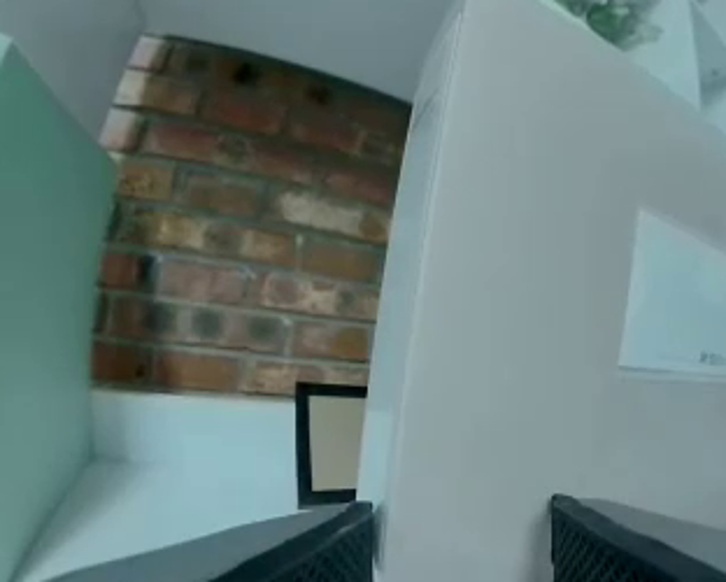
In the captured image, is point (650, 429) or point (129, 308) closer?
point (650, 429)

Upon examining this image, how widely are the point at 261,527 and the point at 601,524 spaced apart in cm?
8.1

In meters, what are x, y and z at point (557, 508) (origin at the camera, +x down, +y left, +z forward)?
(0.062, -0.052, 0.078)

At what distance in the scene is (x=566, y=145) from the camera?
0.093 metres

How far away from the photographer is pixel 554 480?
0.085 meters

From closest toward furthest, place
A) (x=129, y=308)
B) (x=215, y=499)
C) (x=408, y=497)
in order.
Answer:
(x=408, y=497)
(x=215, y=499)
(x=129, y=308)

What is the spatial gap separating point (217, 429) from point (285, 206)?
29.7cm

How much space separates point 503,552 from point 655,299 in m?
0.098

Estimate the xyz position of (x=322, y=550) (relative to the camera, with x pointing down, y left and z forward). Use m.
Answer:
(0.054, 0.011, 0.065)

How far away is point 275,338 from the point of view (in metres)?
0.488

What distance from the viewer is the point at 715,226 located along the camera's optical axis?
0.095 metres

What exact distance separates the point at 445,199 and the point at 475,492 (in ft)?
0.266

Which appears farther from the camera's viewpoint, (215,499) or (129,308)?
(129,308)

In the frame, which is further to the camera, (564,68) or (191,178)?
(191,178)

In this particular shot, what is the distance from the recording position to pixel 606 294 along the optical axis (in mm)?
91

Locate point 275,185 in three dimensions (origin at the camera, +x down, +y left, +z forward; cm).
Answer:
(-14.4, 12.1, 49.0)

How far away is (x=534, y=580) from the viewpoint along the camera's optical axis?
8.1cm

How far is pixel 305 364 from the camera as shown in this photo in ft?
1.635

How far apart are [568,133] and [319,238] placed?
430 mm

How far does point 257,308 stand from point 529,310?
0.437m

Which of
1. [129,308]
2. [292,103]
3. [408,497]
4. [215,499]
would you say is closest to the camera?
[408,497]

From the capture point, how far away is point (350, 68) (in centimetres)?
42.2

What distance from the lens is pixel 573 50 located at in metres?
0.095
